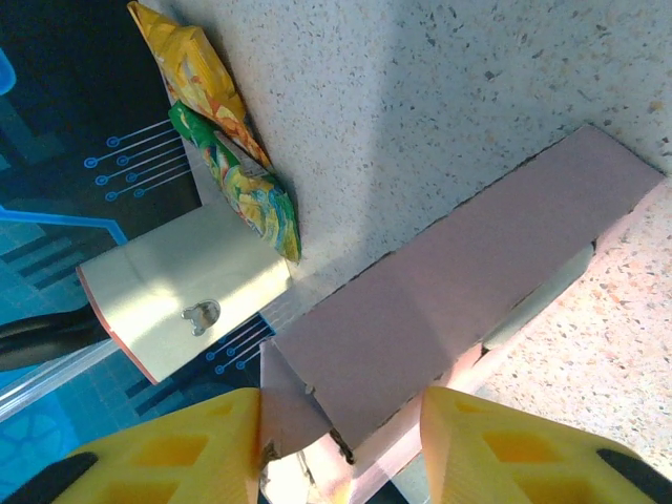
**Judge whether the spot at (123, 93) lies more than 80 cm away from the camera.**
Nope.

**how far away is the spot at (13, 231) from the spot at (58, 93)
Give it in cm.**
21.9 cm.

**Estimate the distance between the camera and the spot at (65, 379). Give it in cm.**
81.4 cm.

**From this vantage point, how far off is the spot at (483, 117) in cm?**
17.4 cm.

**Which one is more in the foreground, the spot at (58, 93) or the spot at (182, 80)?**
The spot at (182, 80).

